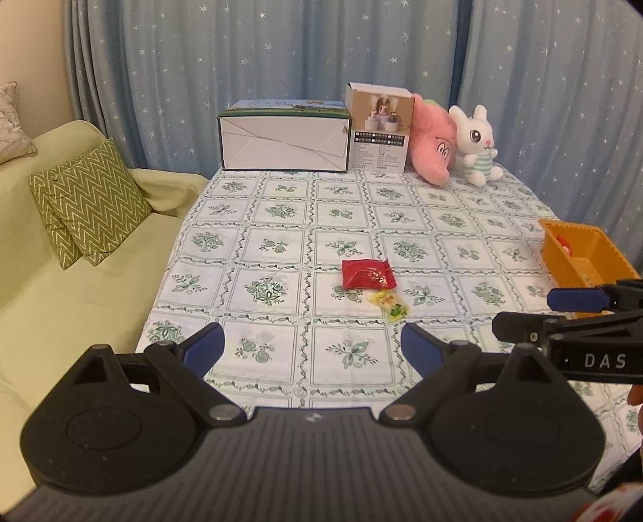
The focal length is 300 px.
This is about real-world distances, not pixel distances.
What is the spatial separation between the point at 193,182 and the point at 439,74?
35.57 inches

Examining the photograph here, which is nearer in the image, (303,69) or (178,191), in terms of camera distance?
(303,69)

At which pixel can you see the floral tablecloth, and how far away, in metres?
[277,209], 0.504 metres

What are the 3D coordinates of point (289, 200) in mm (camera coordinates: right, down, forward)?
(-42, -96, 530)

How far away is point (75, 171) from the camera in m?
0.792

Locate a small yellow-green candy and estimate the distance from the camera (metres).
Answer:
(389, 306), 0.338 metres

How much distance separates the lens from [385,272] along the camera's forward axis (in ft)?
1.203

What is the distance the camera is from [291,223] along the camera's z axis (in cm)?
47.4

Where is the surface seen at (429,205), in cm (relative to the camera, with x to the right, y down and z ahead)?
(22.2, -9.2, 53.8)

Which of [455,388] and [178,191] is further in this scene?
[178,191]

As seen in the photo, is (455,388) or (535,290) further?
(535,290)

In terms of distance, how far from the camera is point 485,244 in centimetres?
45.1

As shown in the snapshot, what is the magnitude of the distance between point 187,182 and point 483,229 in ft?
3.210

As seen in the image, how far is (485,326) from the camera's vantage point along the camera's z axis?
325 millimetres

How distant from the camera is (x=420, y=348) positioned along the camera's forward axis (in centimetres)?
11.2

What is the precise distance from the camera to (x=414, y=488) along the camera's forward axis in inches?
1.49

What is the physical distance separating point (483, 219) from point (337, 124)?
0.342 metres

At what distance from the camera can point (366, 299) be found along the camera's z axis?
0.360 m

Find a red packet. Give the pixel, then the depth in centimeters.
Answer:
(367, 274), 35.8 centimeters

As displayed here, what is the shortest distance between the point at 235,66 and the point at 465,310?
0.956 metres
